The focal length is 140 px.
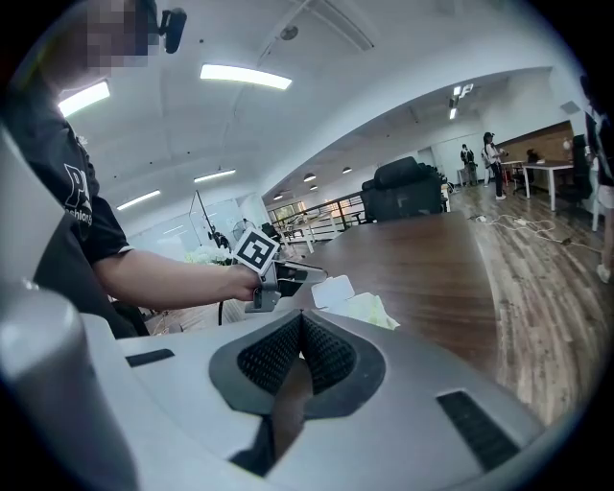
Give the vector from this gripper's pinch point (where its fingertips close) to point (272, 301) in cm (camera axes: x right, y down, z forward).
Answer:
(-5.6, 7.0, 16.2)

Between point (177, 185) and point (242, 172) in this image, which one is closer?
point (177, 185)

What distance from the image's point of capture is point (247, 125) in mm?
3055

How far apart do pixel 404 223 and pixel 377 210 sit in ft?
0.936

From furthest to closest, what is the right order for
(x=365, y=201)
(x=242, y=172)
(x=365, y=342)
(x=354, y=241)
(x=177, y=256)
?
(x=242, y=172)
(x=177, y=256)
(x=365, y=201)
(x=354, y=241)
(x=365, y=342)

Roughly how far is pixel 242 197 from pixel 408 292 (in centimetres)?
533.4

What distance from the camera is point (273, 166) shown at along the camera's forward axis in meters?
4.230

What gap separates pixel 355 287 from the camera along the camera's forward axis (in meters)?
0.427

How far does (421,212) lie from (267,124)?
4286 mm

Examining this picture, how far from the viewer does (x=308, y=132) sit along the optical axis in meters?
2.921

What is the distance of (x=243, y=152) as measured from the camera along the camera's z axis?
4.265m

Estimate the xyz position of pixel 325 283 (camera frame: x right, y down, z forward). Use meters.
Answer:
(0.050, 0.106, 0.339)

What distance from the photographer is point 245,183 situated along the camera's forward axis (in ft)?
15.770

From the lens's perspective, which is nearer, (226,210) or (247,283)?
(247,283)

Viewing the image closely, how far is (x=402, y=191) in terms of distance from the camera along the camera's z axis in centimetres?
85.1

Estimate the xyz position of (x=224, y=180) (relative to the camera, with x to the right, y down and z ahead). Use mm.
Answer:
(-2761, -1996, 4366)

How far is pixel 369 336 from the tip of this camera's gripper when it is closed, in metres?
0.059

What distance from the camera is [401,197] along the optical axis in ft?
2.847

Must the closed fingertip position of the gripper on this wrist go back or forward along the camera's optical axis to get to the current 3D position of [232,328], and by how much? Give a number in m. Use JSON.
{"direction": "back", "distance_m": 0.037}

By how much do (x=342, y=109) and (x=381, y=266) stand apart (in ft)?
10.289

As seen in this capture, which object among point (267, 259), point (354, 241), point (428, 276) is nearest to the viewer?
point (267, 259)

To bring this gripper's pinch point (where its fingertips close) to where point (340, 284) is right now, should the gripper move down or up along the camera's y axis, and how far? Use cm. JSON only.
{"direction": "down", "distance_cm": 5.3}

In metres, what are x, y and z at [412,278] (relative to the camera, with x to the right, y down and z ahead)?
(0.301, 0.111, 0.347)

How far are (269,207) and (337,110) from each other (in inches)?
155.50

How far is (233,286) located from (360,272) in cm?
41.4

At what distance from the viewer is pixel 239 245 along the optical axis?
0.807 ft

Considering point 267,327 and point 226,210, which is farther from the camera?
point 226,210
